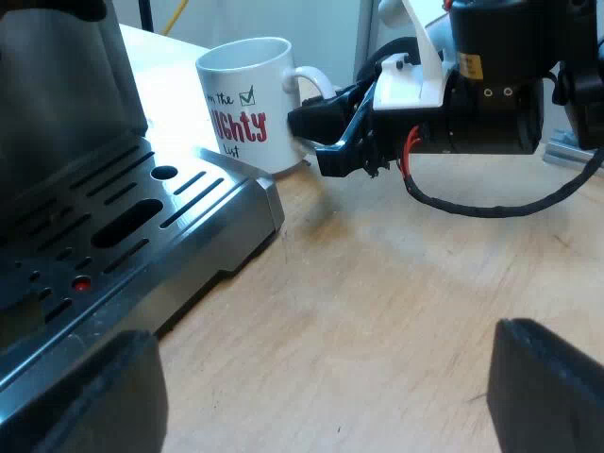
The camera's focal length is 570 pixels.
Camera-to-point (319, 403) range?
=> Point (319, 403) sits 33.6 cm from the camera.
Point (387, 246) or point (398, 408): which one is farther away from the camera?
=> Of point (387, 246) and point (398, 408), the one sitting further away is point (387, 246).
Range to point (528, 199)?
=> From the viewpoint of this photo, point (528, 199) is 50.6 cm away.
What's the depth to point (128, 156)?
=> From where the picture was taken, point (128, 156) is about 42.5 cm away.
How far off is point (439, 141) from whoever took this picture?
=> From the viewpoint of this photo, point (439, 141) is 38.9 cm away.
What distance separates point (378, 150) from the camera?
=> The distance from the camera to point (378, 150) is 41.4 cm.
